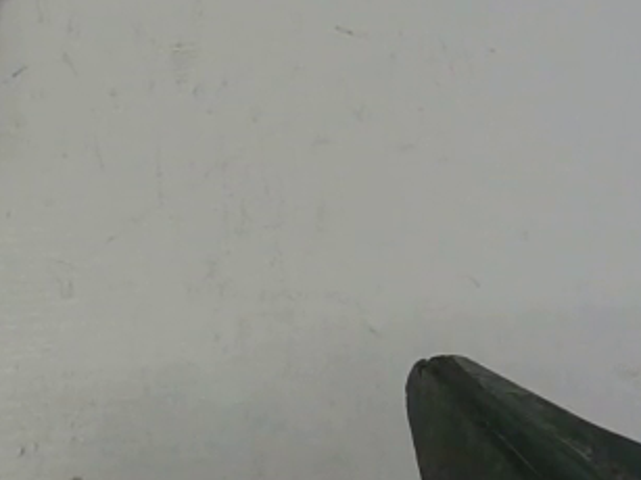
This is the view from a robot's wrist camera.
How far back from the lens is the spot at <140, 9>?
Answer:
The spot at <140, 9> sits about 11.6 inches away.
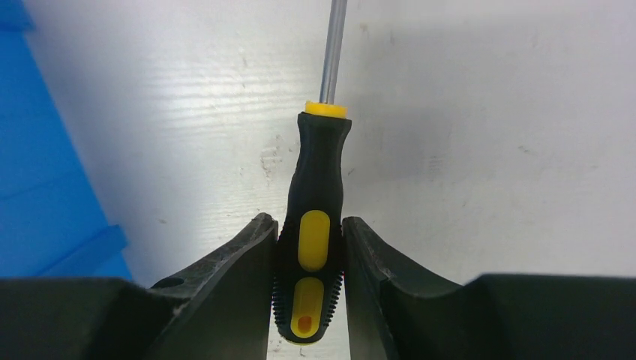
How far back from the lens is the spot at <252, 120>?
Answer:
The spot at <252, 120> sits about 7.6 inches away.
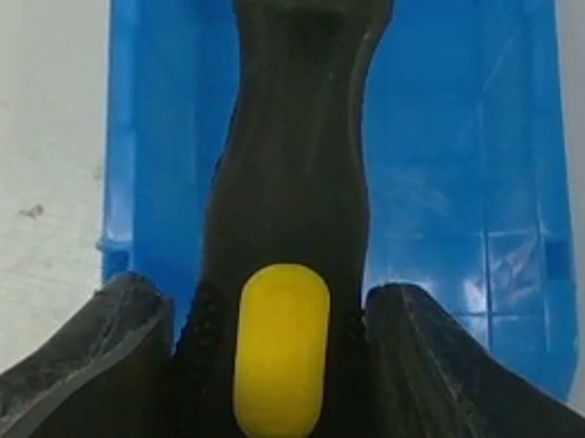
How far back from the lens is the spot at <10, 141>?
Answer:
The spot at <10, 141> sits about 17.4 inches away.
